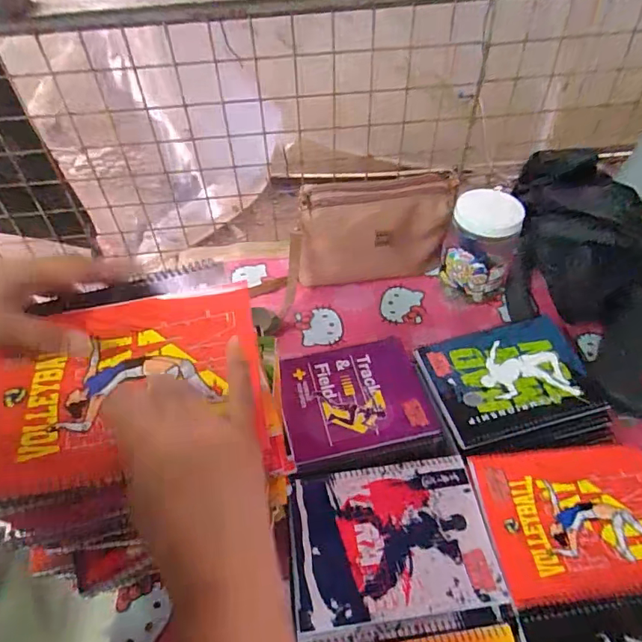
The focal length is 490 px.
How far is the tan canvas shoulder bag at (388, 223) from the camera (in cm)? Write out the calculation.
Edges: (299, 232), (452, 216)
Real span ~ 24.8 cm
Apparent span = sqrt((452 - 299)**2 + (232 - 216)**2) = 154 px
Distance = focal length * real span / apparent span = 490 * 24.8 / 154 = 78.9 cm
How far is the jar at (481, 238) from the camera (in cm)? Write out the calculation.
Edges: (497, 189), (467, 302)
Real span ~ 18.5 cm
Apparent span = sqrt((497 - 467)**2 + (302 - 189)**2) = 117 px
Distance = focal length * real span / apparent span = 490 * 18.5 / 117 = 77.5 cm
